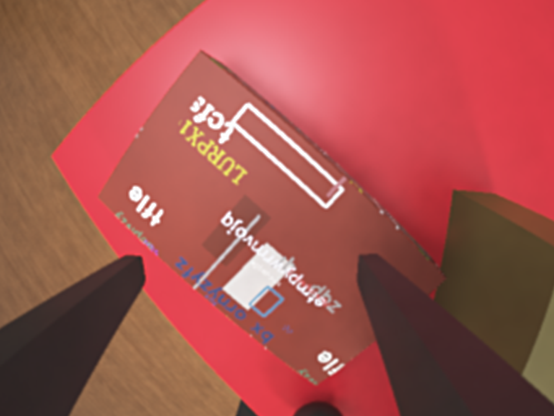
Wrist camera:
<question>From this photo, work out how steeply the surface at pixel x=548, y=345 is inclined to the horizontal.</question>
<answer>0 degrees</answer>
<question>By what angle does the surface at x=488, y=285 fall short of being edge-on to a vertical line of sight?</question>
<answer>0 degrees</answer>
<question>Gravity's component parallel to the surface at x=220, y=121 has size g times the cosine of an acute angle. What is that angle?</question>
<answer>90 degrees</answer>
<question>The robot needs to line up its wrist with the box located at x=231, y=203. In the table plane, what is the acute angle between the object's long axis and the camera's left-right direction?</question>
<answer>42 degrees</answer>
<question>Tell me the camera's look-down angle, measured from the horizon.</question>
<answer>75 degrees</answer>
